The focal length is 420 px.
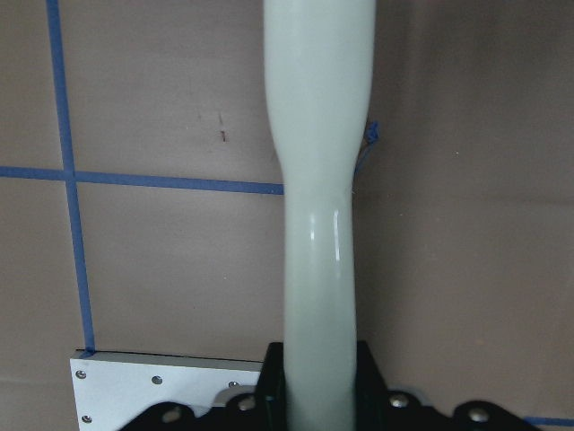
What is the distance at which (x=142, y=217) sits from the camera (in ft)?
1.279

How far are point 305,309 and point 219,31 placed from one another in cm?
27.4

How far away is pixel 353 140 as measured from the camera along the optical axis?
15.0cm

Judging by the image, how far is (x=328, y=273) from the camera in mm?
140

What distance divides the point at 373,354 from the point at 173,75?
33.1cm

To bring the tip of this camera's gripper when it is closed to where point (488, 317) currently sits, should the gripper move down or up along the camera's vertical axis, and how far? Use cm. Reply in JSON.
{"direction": "down", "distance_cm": 4.3}

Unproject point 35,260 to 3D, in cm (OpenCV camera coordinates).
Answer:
(-24.9, 4.3, 40.7)

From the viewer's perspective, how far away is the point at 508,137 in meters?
0.358

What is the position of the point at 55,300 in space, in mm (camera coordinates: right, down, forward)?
(-237, 84, 421)

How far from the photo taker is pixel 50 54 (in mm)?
345

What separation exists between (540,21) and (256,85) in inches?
9.12

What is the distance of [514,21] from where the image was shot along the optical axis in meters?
0.329

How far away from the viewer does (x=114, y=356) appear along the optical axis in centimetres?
43.7

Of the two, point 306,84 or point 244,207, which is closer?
point 306,84

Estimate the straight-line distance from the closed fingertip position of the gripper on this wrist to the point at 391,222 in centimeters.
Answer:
24.6

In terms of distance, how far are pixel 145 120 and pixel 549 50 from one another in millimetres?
340

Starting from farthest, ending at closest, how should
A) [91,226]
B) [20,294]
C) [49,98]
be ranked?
[20,294], [91,226], [49,98]

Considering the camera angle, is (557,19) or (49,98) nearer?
(557,19)

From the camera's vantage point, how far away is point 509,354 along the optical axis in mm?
429

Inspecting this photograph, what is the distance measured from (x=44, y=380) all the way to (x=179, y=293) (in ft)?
0.634

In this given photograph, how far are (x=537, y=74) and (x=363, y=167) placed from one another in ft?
0.522

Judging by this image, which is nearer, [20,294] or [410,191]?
[410,191]

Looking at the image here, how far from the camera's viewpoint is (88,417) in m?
0.458

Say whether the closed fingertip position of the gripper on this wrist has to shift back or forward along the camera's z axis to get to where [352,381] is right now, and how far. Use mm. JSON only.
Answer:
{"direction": "back", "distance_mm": 20}

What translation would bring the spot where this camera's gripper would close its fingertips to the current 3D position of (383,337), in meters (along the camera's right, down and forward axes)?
(0.084, 0.065, 0.266)

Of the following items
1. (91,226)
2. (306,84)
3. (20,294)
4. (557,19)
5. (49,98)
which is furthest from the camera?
(20,294)

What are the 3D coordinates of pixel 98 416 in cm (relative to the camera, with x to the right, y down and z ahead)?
(-21.0, 21.9, 45.6)
